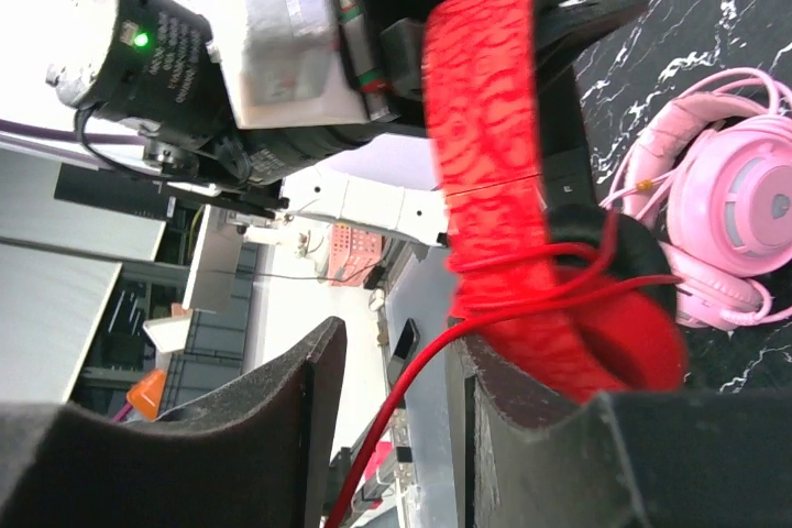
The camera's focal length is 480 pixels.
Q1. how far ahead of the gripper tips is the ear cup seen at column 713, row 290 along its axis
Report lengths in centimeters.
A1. 11.2

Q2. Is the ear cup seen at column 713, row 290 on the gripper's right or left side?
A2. right

